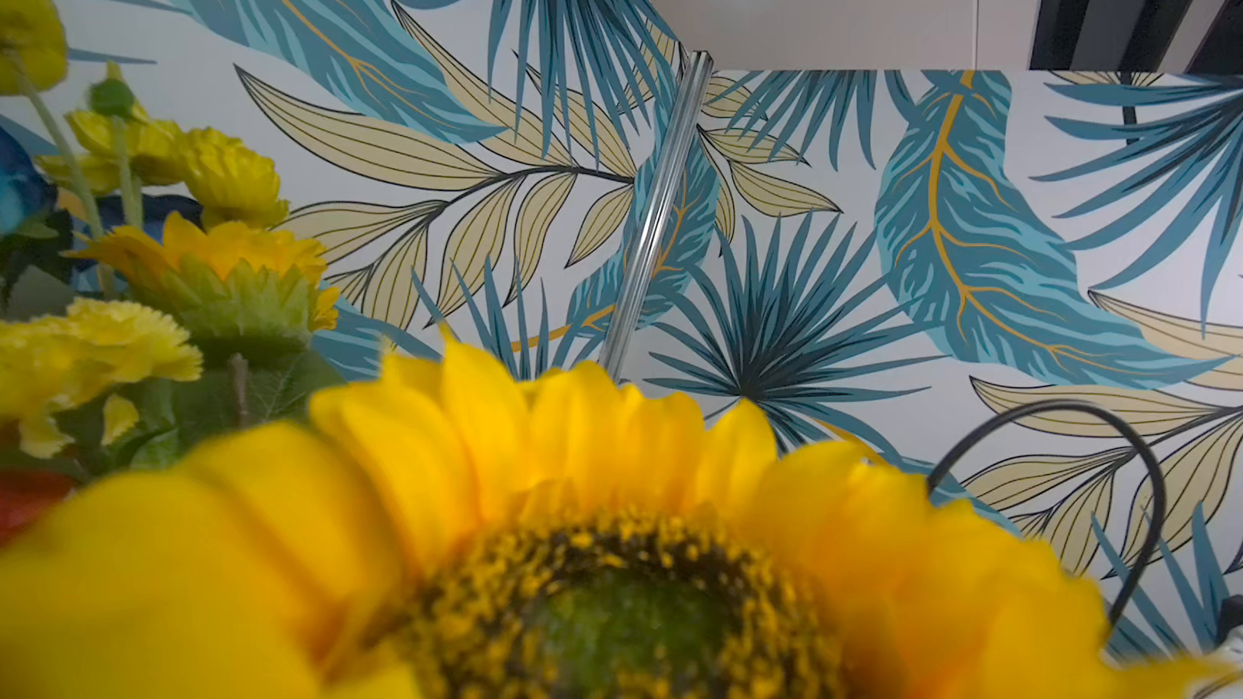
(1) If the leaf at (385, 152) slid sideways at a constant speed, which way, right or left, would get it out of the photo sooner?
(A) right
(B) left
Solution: (B) left
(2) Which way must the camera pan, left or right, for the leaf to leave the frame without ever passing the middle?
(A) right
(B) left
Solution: (A) right
